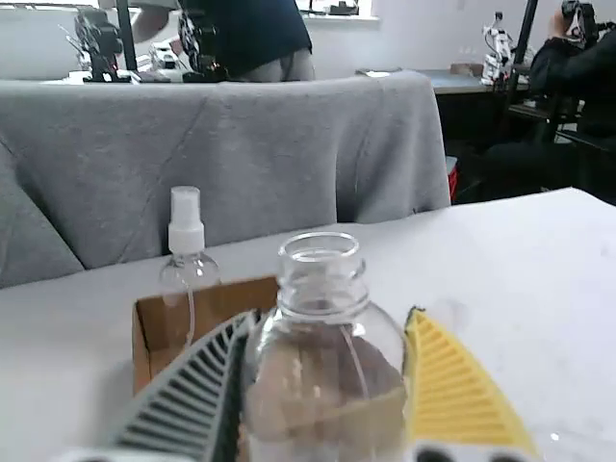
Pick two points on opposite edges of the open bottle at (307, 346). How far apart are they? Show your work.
True size ~ 3.5 cm
Edge pixels: (255, 346), (403, 346)
Apparent size = 403 - 255 = 148 px
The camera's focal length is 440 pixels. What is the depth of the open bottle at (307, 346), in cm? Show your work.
Depth = focal length * true size / apparent size = 440 * 3.5 / 148 = 10.4 cm
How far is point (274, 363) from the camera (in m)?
0.101
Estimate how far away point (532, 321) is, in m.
0.370
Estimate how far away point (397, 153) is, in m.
0.532
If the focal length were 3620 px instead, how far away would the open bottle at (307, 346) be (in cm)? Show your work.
Depth = focal length * true size / apparent size = 3620 * 3.5 / 148 = 85.6 cm
